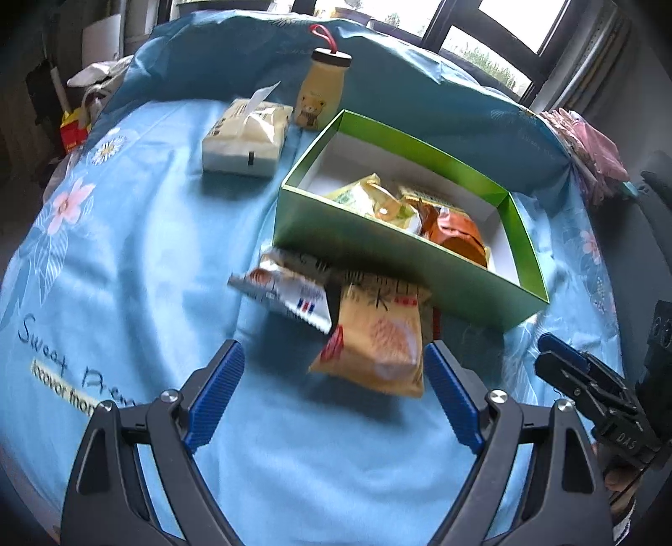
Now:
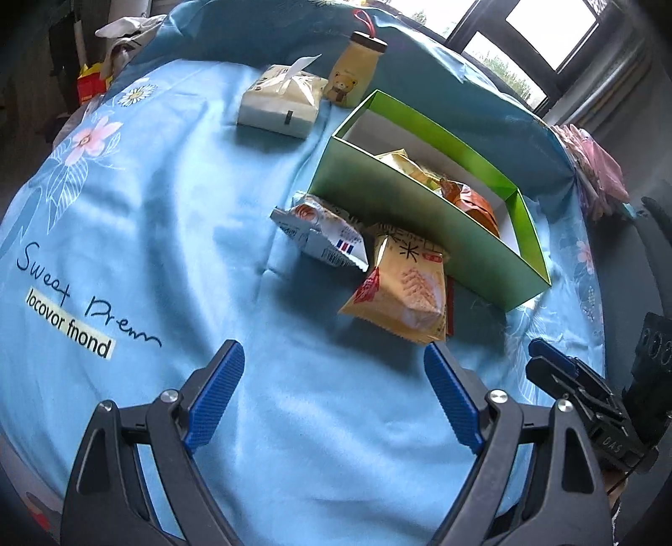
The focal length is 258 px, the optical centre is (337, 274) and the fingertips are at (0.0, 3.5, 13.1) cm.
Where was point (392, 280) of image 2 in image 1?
[358, 336]
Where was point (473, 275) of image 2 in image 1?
[461, 304]
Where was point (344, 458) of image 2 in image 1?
[323, 506]
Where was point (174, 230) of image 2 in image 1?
[144, 303]
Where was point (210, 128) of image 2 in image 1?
[176, 181]
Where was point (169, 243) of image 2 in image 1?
[141, 316]
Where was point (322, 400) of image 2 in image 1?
[299, 455]
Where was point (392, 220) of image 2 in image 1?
[361, 264]
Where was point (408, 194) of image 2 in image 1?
[374, 237]
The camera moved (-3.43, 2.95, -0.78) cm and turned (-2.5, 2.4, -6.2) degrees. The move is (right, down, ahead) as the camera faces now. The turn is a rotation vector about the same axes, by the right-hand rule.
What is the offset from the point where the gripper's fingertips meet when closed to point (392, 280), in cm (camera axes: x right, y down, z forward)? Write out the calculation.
Same point in image 1: (358, 336)
Lens distortion: small
With the camera's turn undone = (358, 336) rotated by (2.5, -2.4, 6.2) degrees = (341, 325)
Disparity in x = 341 - 392 = -51 px
Pixels from centre = 341 - 337 = 4 px
Depth = (focal length * move right - pixels from centre * move ahead) / disparity = (258 * (-3.43) - 4 * (-0.78)) / (-51) = (-884.94 - (-3.12)) / (-51) = -881.82 / (-51) = 17.3 cm
Right of the camera = (x - centre x) * depth / focal length = (392 - 337) * 17.3 / 258 = 3.7 cm
Down from the camera = (y - centre y) * depth / focal length = (280 - 274) * 17.3 / 258 = 0.4 cm
Offset = (right, down, depth) - fingertips = (3.7, 0.4, 17.3) - (0.0, 3.5, 13.1) = (3.7, -3.1, 4.2) cm
Between the fingers? no
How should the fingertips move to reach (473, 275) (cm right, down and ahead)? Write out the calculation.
Same point in image 1: (461, 304)
Lens distortion: too large to triangulate
Depth ≈ 23.4 cm
Right of the camera ≈ 13.6 cm
Down from the camera ≈ 0.1 cm
Offset = (right, down, depth) - fingertips = (13.6, 0.1, 23.4) - (0.0, 3.5, 13.1) = (13.6, -3.4, 10.3) cm
Between the fingers? no
